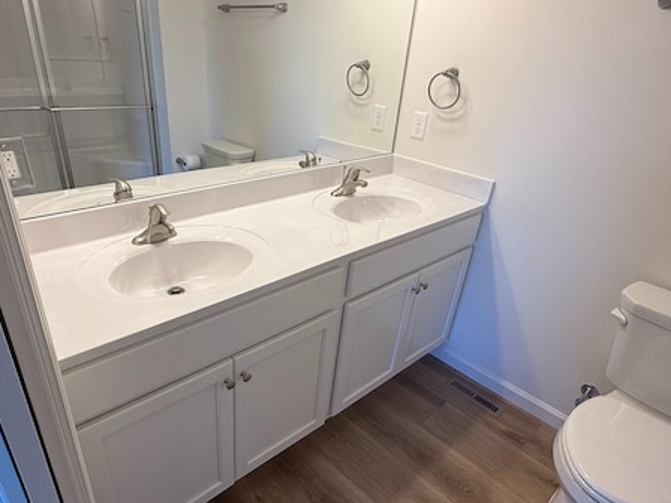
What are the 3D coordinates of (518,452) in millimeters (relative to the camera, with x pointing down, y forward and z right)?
(809, 1735, 720)

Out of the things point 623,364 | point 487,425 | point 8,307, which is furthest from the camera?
point 487,425

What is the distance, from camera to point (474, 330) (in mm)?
2059

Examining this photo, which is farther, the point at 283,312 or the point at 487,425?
the point at 487,425

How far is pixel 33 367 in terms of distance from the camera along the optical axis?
1.65 ft

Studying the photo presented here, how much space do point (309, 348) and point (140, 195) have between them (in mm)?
732

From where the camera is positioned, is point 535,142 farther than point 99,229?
Yes

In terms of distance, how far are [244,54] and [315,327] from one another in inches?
38.6

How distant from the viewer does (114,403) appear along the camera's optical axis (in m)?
0.86

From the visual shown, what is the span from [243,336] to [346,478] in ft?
2.60

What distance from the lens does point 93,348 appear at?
30.2 inches

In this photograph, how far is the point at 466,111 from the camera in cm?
183

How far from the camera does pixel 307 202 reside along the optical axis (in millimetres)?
1707

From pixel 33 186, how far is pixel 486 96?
160 cm

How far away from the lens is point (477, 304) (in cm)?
202

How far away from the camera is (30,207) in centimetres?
110

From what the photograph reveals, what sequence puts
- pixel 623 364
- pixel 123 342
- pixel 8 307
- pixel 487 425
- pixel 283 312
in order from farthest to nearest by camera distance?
1. pixel 487 425
2. pixel 623 364
3. pixel 283 312
4. pixel 123 342
5. pixel 8 307

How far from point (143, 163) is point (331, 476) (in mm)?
1274

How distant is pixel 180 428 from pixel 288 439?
18.9 inches

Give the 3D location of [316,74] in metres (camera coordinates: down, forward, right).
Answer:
(-0.73, 1.83, -0.09)

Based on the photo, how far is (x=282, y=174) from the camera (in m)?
1.72

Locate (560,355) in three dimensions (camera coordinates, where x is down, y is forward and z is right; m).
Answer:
(0.43, 1.81, 0.90)

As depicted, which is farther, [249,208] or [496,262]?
[496,262]
